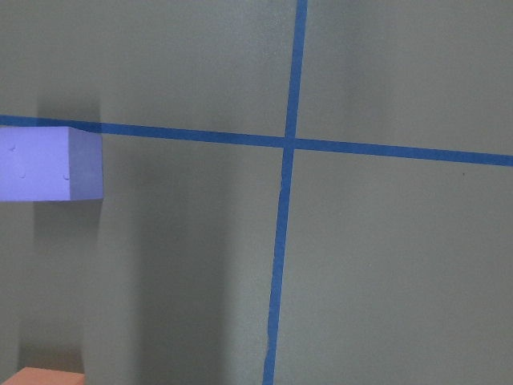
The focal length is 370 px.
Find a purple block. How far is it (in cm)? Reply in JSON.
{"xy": [50, 164], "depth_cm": 29.9}
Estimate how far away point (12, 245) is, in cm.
36.0
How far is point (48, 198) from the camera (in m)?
0.30
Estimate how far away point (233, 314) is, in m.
0.36
